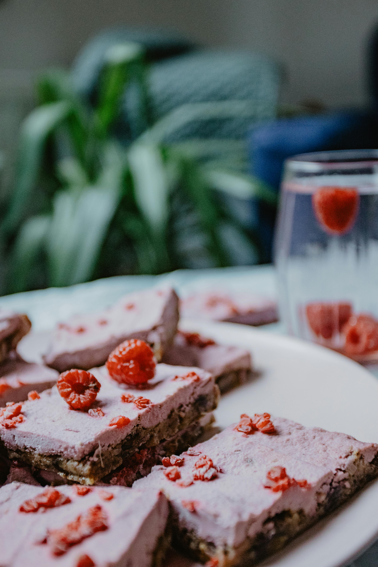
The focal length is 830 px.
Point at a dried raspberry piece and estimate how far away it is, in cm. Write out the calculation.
Location: (77, 530)
Endpoints: (50, 546), (105, 513)
Size in pixels = sqrt((105 - 50)^2 + (546 - 513)^2) = 64 px
Real size: about 2.1 cm
Depth = focal length * real size / size in pixels = 830 * 2.1 / 64 = 27.2 cm
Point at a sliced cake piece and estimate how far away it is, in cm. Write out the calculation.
Location: (114, 330)
Endpoints: (26, 358), (177, 306)
Size in pixels = sqrt((177 - 26)^2 + (358 - 306)^2) = 160 px
Real size: about 7.6 cm
Depth = focal length * real size / size in pixels = 830 * 7.6 / 160 = 39.4 cm
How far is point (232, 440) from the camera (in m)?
0.315
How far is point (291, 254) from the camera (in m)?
0.453
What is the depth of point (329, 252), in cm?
44.2
